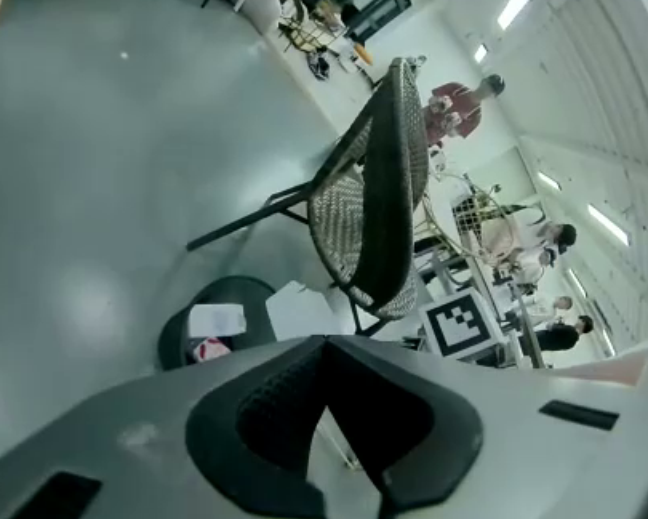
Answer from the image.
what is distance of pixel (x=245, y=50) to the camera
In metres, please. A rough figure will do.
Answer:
It's 1.15 m away.
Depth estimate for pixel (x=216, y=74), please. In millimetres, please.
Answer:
Roughly 910 mm from the viewpoint.
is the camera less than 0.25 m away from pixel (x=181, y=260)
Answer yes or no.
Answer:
No.
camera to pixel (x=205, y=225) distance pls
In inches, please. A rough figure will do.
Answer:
Depth: 27 in.
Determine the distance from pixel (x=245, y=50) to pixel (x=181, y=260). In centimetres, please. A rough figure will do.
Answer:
It comes to 145 cm.
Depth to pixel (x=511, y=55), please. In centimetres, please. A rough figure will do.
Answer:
That's 264 cm.
